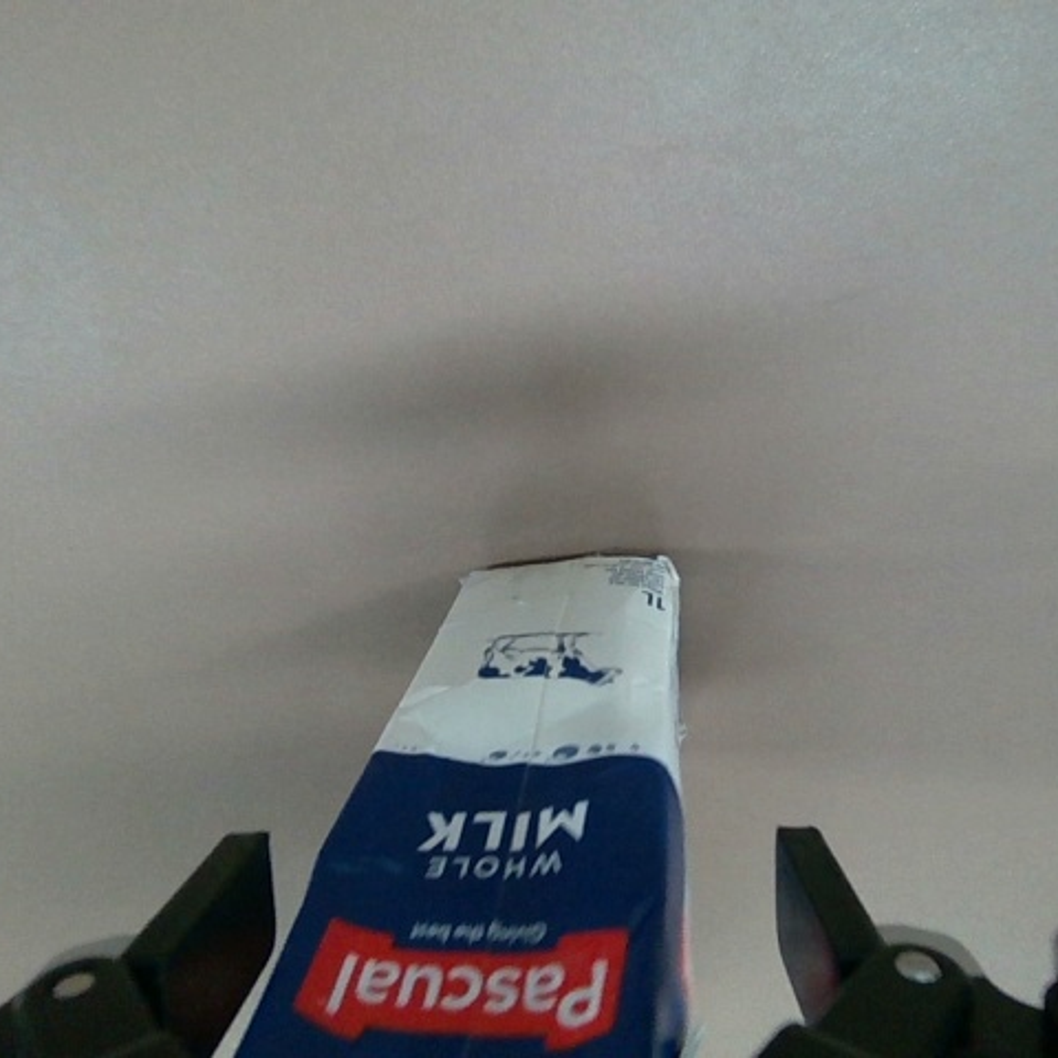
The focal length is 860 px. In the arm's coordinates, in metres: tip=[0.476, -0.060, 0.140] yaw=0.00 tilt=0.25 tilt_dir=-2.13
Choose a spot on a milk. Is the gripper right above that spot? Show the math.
Milk: at (543, 774)
Going straight down, the gripper lands at: (601, 571)
Offset right in the picture: about 0.003 m
Offset up in the picture: about 0.012 m (measured in the arm's xy plane; from this camera angle, the point appears below the landing spot)
Picture right, in the arm's axes = (cos(yaw), sin(yaw)) = (cos(0.00), sin(0.00)) = (1.000, 0.000)
Picture up, in the arm's axes = (-sin(yaw), cos(yaw)) = (0.000, 1.000)
Move = offset right * picture right + offset up * picture up = 0.003 * (1.000, 0.000) + 0.012 * (0.000, 1.000) = (0.003, 0.012) m
Goal = tip + move = (0.476, -0.060) + (0.003, 0.012) = (0.479, -0.048) m
Length of the move = sqrt(0.003^2 + 0.012^2) = 0.012 m
Lined up (within 0.02 m)? 0.012 < 0.02, so yes
